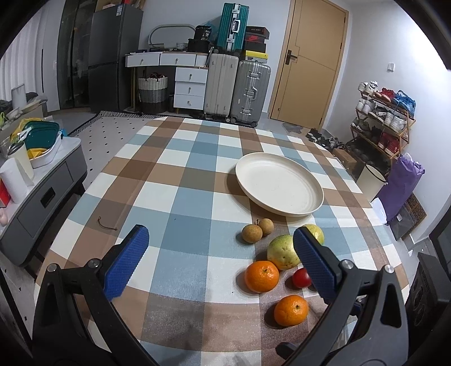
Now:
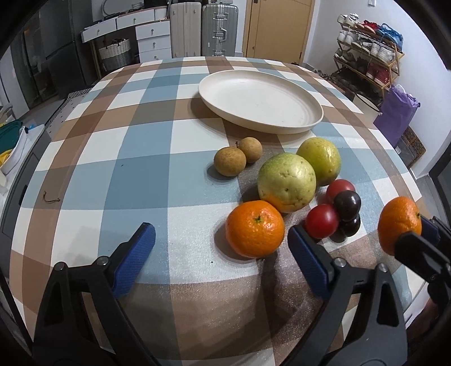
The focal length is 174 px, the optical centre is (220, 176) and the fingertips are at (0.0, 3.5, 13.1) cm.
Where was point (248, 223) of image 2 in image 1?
[259, 272]
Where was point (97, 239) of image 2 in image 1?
[154, 267]
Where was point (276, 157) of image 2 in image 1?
[281, 237]
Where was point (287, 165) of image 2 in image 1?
[287, 243]
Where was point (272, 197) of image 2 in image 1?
[274, 260]
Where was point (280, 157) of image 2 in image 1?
[283, 238]
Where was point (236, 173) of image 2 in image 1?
[255, 242]
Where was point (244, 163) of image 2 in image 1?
[261, 236]
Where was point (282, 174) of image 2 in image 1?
[283, 248]
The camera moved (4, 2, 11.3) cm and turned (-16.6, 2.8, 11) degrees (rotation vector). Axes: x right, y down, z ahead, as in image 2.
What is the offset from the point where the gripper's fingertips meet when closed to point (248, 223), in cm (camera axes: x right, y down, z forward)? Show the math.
In image 1: (259, 272)
Lens distortion: too large to triangulate
Depth by eye ≈ 13.4 cm
Right of the camera = (x − centre x) × depth ÷ focal length = (248 − 220) × 13.4 ÷ 174 = 2.2 cm
Down from the camera = (y − centre y) × depth ÷ focal length = (223 − 176) × 13.4 ÷ 174 = 3.6 cm
From the fingertips = (right, down, depth) − fingertips = (2.2, 3.6, 13.4) − (0.0, 3.5, 13.1) = (2.2, 0.1, 0.3) cm
Would closing now pinch that exact spot? maybe
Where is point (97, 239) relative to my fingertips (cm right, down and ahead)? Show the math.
In image 1: (154, 267)
Lens distortion: too large to triangulate
Depth by eye ≈ 14.7 cm
Right of the camera ≈ -13.6 cm
Down from the camera ≈ 6.9 cm
From the fingertips = (right, down, depth) − fingertips = (-13.6, 6.9, 14.7) − (0.0, 3.5, 13.1) = (-13.6, 3.4, 1.6) cm
Would closing now pinch that exact spot? no
